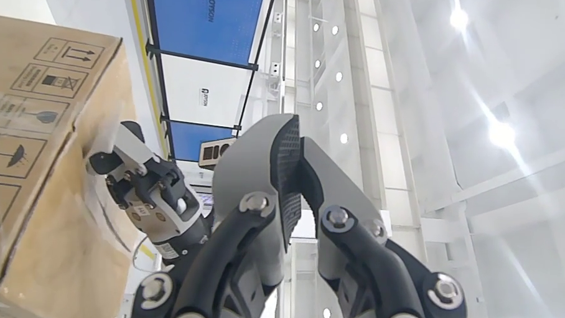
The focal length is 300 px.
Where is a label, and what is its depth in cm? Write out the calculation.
Position in the image: (71, 53)
Edge pixels: (41, 48), (99, 58)
Size in the image = √((99 − 41)² + (58 − 48)²) = 59 px
Actual size ≈ 4.8 cm
Depth = focal length × actual size ÷ size in the image = 300 × 4.8 ÷ 59 = 24.4 cm
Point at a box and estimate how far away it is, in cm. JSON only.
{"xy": [7, 242], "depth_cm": 16.3}
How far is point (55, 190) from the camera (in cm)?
20.8
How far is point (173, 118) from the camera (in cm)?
423.2
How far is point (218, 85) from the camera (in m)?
3.628
